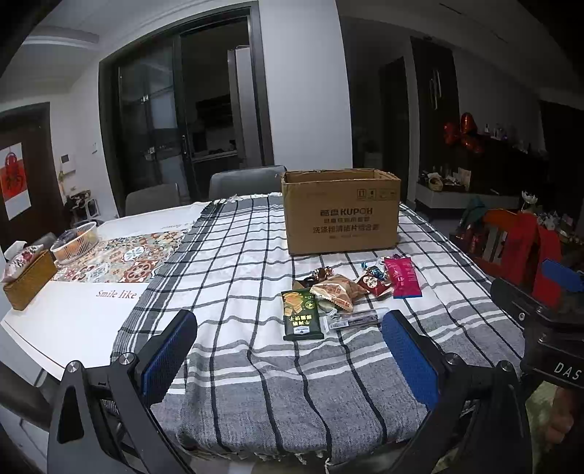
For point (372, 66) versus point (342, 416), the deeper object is point (372, 66).
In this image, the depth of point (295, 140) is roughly 150 centimetres.
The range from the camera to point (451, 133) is 188 centimetres.
